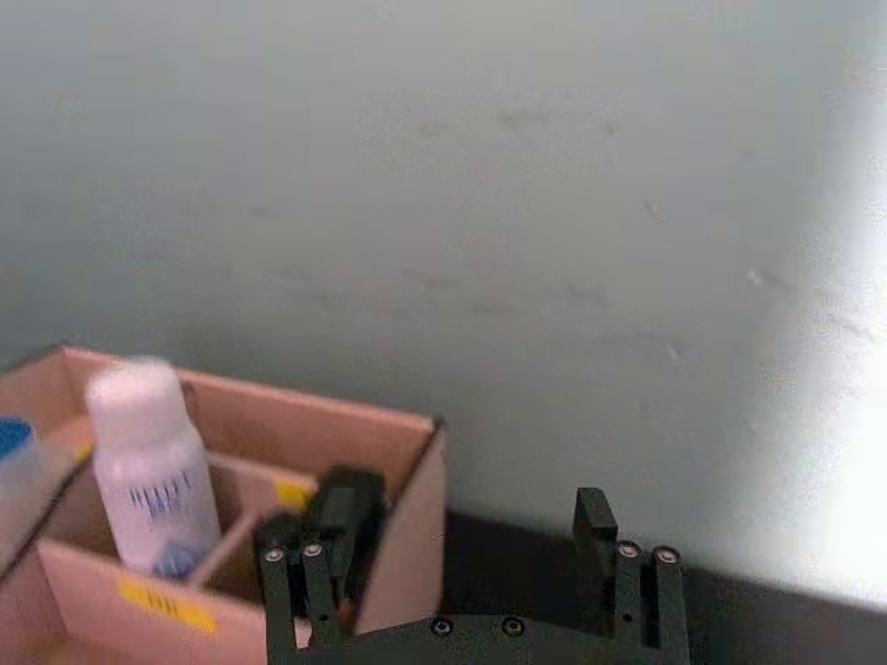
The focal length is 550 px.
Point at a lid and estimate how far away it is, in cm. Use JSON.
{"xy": [133, 398], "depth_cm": 21.8}
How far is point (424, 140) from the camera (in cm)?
33.2
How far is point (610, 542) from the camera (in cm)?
14.1
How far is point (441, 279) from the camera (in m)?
0.366
